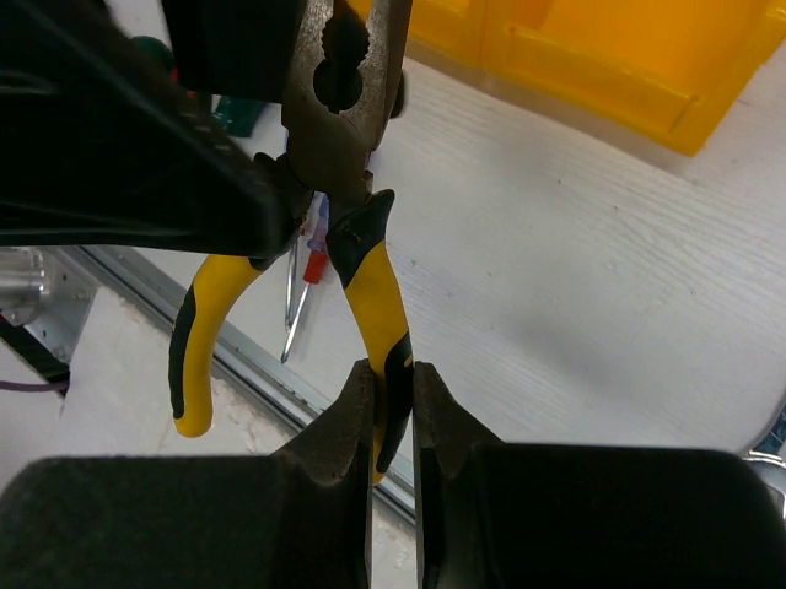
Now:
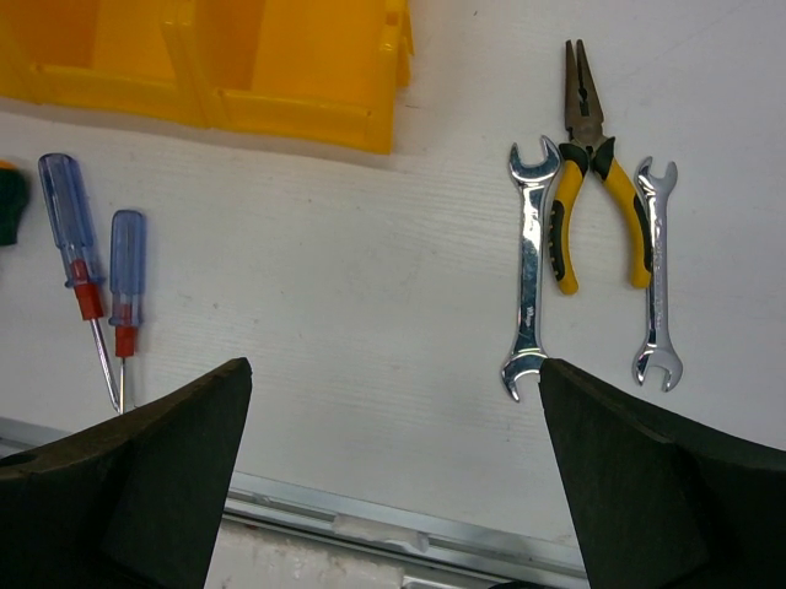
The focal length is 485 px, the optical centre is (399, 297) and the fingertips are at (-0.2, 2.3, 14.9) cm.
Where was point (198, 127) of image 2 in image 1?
[469, 64]
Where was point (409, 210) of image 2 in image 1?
[681, 231]
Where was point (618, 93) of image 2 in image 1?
out of view
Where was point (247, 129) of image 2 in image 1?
[523, 79]
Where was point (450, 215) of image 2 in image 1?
[734, 254]
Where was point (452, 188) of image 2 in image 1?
[752, 221]
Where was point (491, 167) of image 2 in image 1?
out of view
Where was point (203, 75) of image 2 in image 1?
[502, 5]
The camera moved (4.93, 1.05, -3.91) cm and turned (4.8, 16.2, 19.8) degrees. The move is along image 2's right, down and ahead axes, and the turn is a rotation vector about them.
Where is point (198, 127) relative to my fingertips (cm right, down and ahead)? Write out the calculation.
In image 1: (469, 64)
Lens distortion: small
Without the rotation = (469, 64) rotated by (-4.8, -16.2, -19.8) degrees = (258, 121)
Parallax in x = 258 - 198 = 60 px
Pixels from centre = 258 - 399 = -141 px
Depth = (focal length * move right - pixels from centre * move ahead) / parallax = (485 * 4.93 - (-141) * (-3.91)) / 60 = (2391.05 - 551.31) / 60 = 1839.74 / 60 = 30.7 cm
Right of the camera ≈ -12.8 cm
Down from the camera ≈ -10.9 cm
From the fingertips = (right, down, depth) - fingertips = (-12.8, -10.9, 30.7) - (-0.2, 2.3, 14.9) = (-12.6, -13.2, 15.8) cm
Would the fingertips close on that exact spot? no
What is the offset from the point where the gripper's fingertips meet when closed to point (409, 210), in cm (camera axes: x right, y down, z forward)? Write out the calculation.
In image 1: (681, 231)
Lens distortion: small
Without the rotation = (681, 231) rotated by (-4.8, -16.2, -19.8) degrees = (493, 217)
Parallax in x = 493 - 409 = 84 px
Pixels from centre = 493 - 399 = 94 px
Depth = (focal length * move right - pixels from centre * move ahead) / parallax = (485 * 4.93 - 94 * (-3.91)) / 84 = (2391.05 - (-367.54)) / 84 = 2758.59 / 84 = 32.8 cm
Right of the camera = (x - centre x) * depth / focal length = (409 - 399) * 32.8 / 485 = 0.7 cm
Down from the camera = (y - centre y) * depth / focal length = (210 - 297) * 32.8 / 485 = -5.9 cm
From the fingertips = (right, down, depth) - fingertips = (0.7, -5.9, 32.8) - (-0.2, 2.3, 14.9) = (0.9, -8.2, 17.9) cm
Would the fingertips close on that exact spot? no
